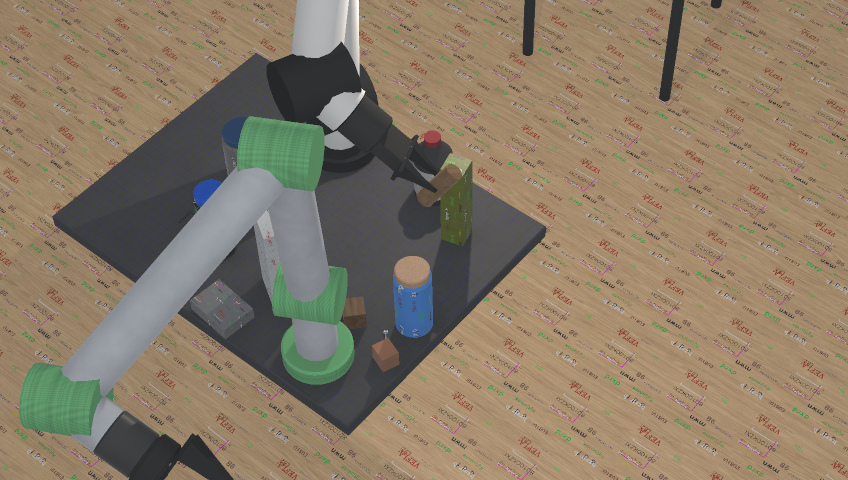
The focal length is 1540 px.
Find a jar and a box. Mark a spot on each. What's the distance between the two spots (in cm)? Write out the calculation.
Jar: at (413, 296), depth ≈ 248.1 cm
Box: at (457, 203), depth ≈ 261.2 cm
Gap across the image ≈ 17.0 cm
Depth gap = 261.2 − 248.1 = 13.1 cm
Total distance = √(gap across the image² + depth gap²) = √(17.0² + 13.1²) = 21.5 cm
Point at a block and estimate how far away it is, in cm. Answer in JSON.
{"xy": [385, 354], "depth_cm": 251.7}
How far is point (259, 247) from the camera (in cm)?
256.0
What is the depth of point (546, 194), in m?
3.719
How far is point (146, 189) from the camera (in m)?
2.796
